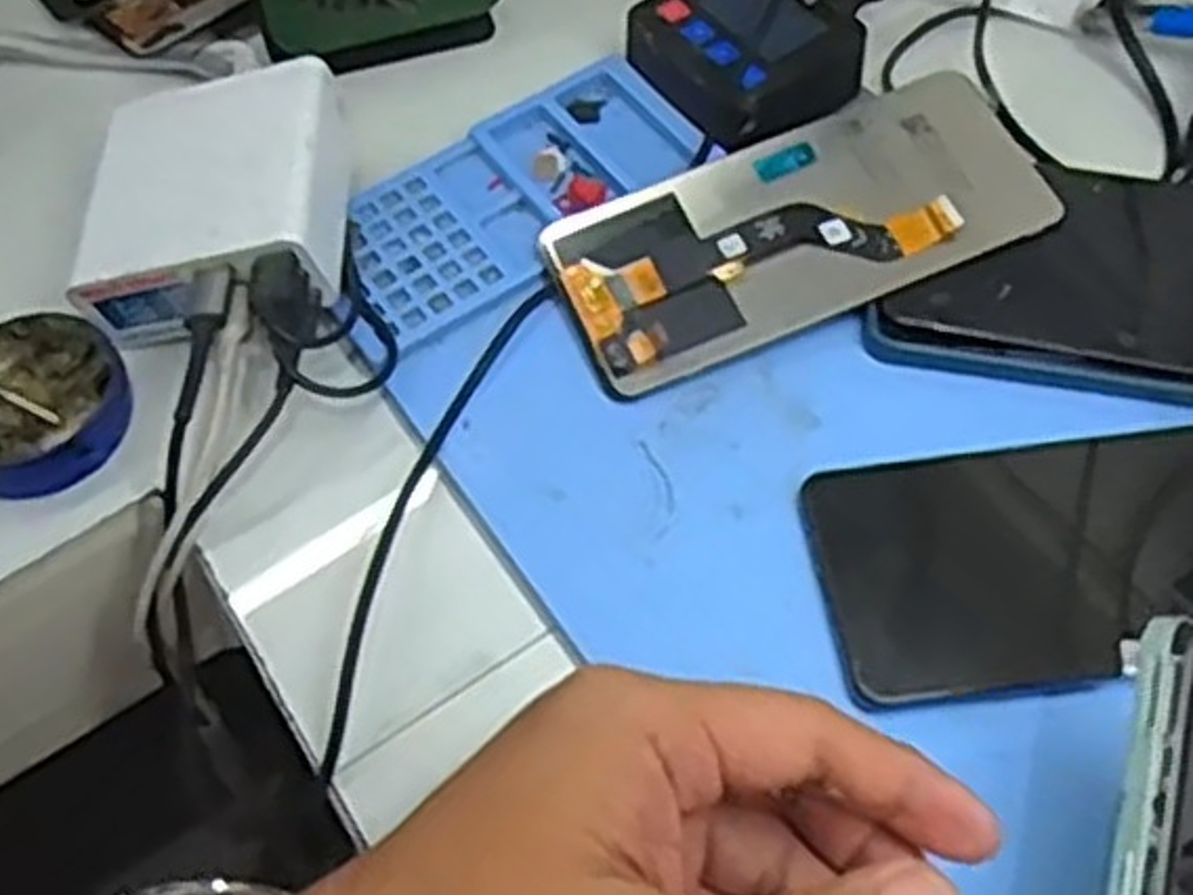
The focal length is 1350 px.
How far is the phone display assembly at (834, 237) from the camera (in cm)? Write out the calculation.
Edge pixels: (574, 323), (1017, 144)
Real span ≈ 16.2 cm
Span in pixels = sqrt((1017 - 574)^2 + (323 - 144)^2) = 478 px
Distance from the camera = focal length * real span / span in pixels = 1350 * 16.2 / 478 = 45.8 cm
